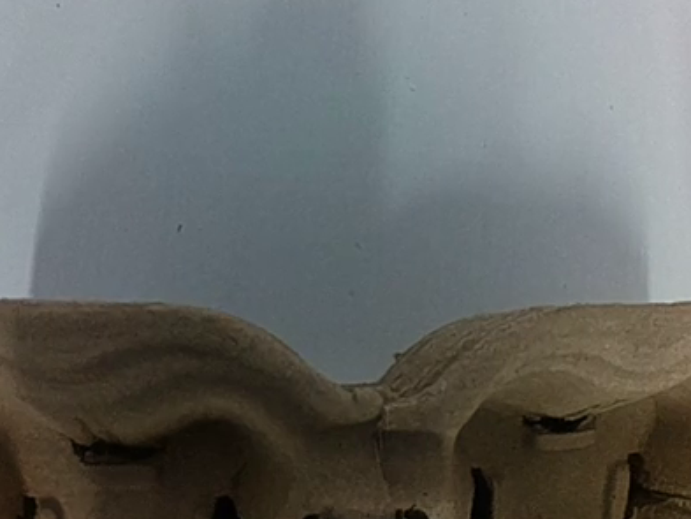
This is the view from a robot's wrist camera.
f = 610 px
Which object, the spot at x=130, y=314 or the spot at x=306, y=190, has more distance to the camera?
The spot at x=306, y=190
Which object, the spot at x=231, y=372 or the spot at x=535, y=194, has more distance to the camera?
The spot at x=535, y=194
Which object, the spot at x=294, y=125 or the spot at x=152, y=472, has more distance to the camera?
The spot at x=294, y=125
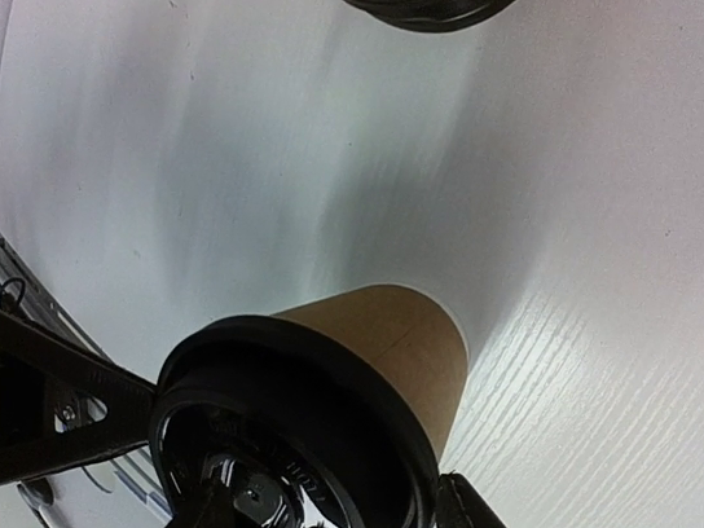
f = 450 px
Which object, the spot at x=212, y=232 or the spot at x=700, y=179, has more distance to the camera?
The spot at x=212, y=232
Which object, the spot at x=456, y=291 or the spot at x=150, y=174, has more distance to the camera?
The spot at x=150, y=174
Which object, the spot at x=38, y=55 or the spot at x=417, y=334, has more distance to the camera?
The spot at x=38, y=55
